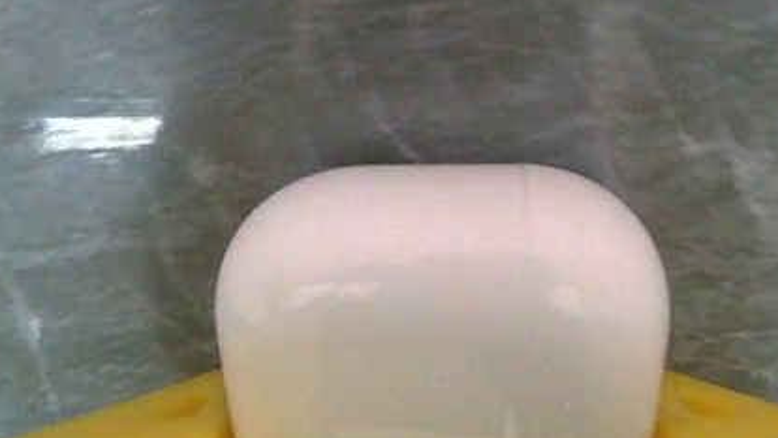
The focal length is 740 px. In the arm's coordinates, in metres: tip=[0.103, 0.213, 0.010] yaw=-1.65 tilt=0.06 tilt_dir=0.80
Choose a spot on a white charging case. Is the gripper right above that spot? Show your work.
White charging case: pixel (444, 322)
Spot straight below the gripper: (444, 401)
Gap right in the image ≈ 0.001 m
Gap up in the image ≈ 0.027 m
Image right, in the arm's axes = (cos(yaw), sin(yaw)) = (cos(-1.65), sin(-1.65)) = (-0.079, -0.997)
Image up, in the arm's axes = (-sin(yaw), cos(yaw)) = (0.997, -0.079)
Move = gap right × image right + gap up × image up = 0.001 × (-0.079, -0.997) + 0.027 × (0.997, -0.079) = (0.027, -0.003) m
Target = tip + move = (0.103, 0.213) + (0.027, -0.003) = (0.130, 0.210) m
Length of the move = √(0.027² + (-0.003)²) = 0.027 m
Lined up (within 0.02 m)? 0.027 ≥ 0.02, so no
